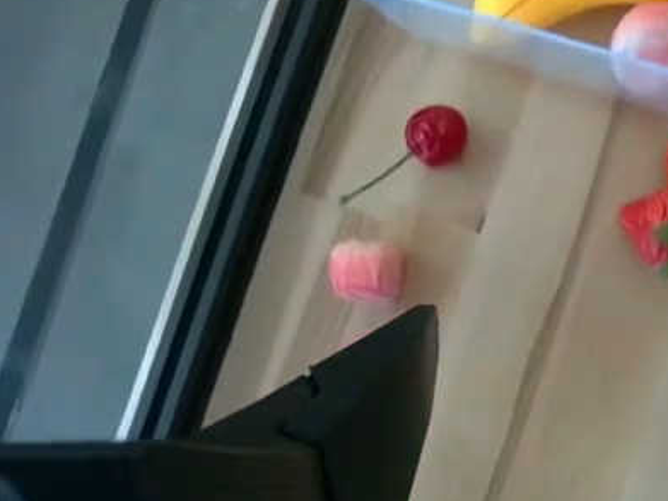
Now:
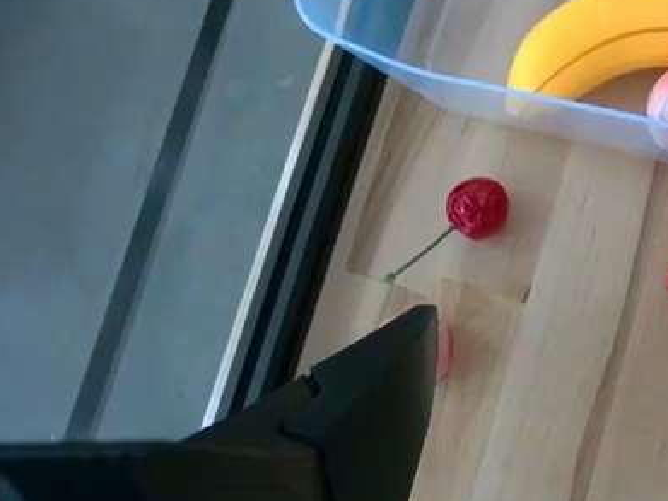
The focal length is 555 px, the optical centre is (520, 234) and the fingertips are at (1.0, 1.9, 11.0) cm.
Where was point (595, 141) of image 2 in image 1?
[558, 73]
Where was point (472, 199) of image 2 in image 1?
[432, 127]
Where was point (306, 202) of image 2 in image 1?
[261, 120]
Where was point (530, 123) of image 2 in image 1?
[494, 52]
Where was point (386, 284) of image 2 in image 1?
[341, 208]
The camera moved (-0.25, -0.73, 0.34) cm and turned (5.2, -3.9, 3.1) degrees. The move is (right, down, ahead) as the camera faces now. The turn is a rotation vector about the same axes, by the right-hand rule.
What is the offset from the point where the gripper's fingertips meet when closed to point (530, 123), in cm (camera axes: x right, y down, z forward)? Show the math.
Same point in image 1: (494, 52)
Lens distortion: small
With the camera's turn undone = (494, 52) rotated by (-5.2, 3.9, -3.1) degrees = (524, 107)
Disparity in y = 107 - 123 = -16 px
Pixels from centre = 107 - 234 = -127 px
Depth = (focal length * move down - pixels from centre * move ahead) / disparity = (555 * (-0.73) - (-127) * 0.34) / (-16) = (-405.15 - (-43.18)) / (-16) = -361.97 / (-16) = 22.6 cm
Right of the camera = (x - centre x) * depth / focal length = (530 - 520) * 22.6 / 555 = 0.4 cm
Down from the camera = (y - centre y) * depth / focal length = (123 - 234) * 22.6 / 555 = -4.5 cm
From the fingertips = (right, down, depth) - fingertips = (0.4, -4.5, 22.6) - (1.0, 1.9, 11.0) = (-0.6, -6.4, 11.6) cm
If I closed now, would that point be between the fingertips? no
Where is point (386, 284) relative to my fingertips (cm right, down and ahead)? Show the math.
Same point in image 1: (341, 208)
Lens distortion: small
With the camera's turn undone = (341, 208) rotated by (-5.2, 3.9, -3.1) degrees = (382, 267)
Disparity in y = 267 - 284 = -17 px
Pixels from centre = 267 - 234 = 33 px
Depth = (focal length * move down - pixels from centre * move ahead) / disparity = (555 * (-0.73) - 33 * 0.34) / (-17) = (-405.15 - 11.22) / (-17) = -416.37 / (-17) = 24.5 cm
Right of the camera = (x - centre x) * depth / focal length = (386 - 520) * 24.5 / 555 = -5.9 cm
Down from the camera = (y - centre y) * depth / focal length = (284 - 234) * 24.5 / 555 = 2.2 cm
From the fingertips = (right, down, depth) - fingertips = (-5.9, 2.2, 24.5) - (1.0, 1.9, 11.0) = (-6.9, 0.3, 13.5) cm
If I closed now, would that point be between the fingertips? no
